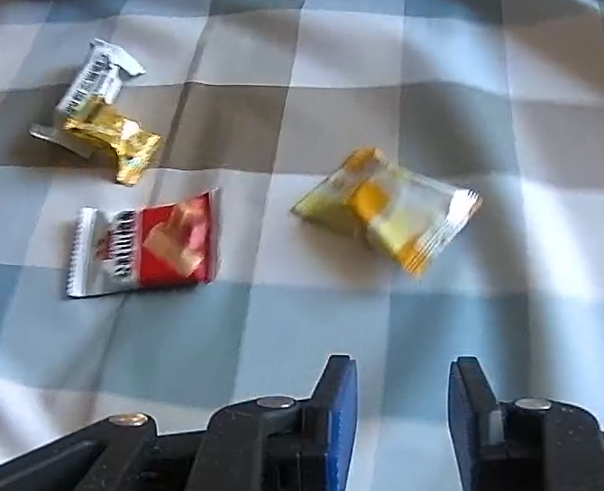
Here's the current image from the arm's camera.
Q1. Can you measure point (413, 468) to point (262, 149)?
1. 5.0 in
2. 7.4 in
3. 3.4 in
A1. 2

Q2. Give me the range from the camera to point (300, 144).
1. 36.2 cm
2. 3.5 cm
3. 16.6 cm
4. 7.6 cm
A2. 1

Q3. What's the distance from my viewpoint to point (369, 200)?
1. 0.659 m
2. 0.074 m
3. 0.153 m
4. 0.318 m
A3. 4

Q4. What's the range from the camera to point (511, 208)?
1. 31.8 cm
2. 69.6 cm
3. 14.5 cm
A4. 1

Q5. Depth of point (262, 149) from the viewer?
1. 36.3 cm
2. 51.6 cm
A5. 1

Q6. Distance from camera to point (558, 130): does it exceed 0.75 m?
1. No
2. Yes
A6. 1

